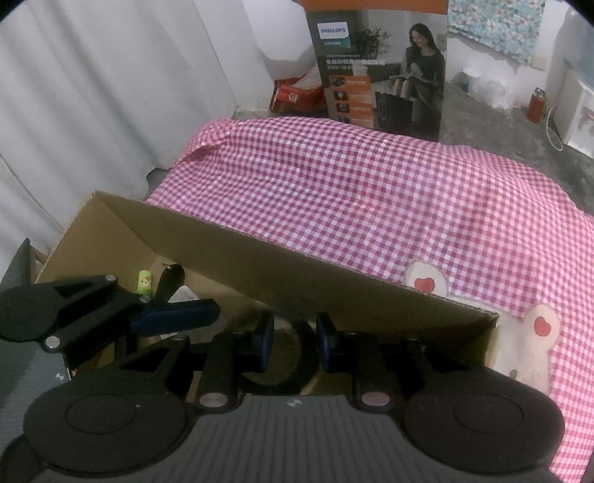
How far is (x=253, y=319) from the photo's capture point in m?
0.217

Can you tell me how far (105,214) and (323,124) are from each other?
9.91 inches

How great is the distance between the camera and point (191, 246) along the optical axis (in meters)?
0.192

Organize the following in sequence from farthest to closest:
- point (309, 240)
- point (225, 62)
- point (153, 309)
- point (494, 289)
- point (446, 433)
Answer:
point (225, 62), point (309, 240), point (494, 289), point (153, 309), point (446, 433)

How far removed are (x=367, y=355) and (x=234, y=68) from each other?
4.329 feet

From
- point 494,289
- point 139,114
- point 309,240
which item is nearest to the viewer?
point 494,289

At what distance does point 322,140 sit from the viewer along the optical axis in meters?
0.282

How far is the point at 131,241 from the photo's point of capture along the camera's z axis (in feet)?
0.811

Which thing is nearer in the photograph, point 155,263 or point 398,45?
point 155,263

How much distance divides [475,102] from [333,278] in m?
1.352

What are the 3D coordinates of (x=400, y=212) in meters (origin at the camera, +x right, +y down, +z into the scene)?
(0.093, -0.036, 0.238)

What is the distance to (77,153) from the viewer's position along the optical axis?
74.2cm

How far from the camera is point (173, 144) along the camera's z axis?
41.61 inches

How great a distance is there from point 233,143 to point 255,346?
29.6cm

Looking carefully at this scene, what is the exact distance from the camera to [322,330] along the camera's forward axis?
10.8 cm

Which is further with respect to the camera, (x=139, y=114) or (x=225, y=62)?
(x=225, y=62)

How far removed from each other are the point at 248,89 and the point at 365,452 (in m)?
1.357

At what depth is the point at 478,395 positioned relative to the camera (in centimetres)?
5.1

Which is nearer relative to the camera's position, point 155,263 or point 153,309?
point 153,309

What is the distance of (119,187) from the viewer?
977 mm

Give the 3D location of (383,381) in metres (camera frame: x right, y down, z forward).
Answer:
(0.022, 0.033, 0.064)

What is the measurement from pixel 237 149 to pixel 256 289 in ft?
0.665

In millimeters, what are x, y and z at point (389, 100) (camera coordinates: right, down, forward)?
(304, -500, 783)
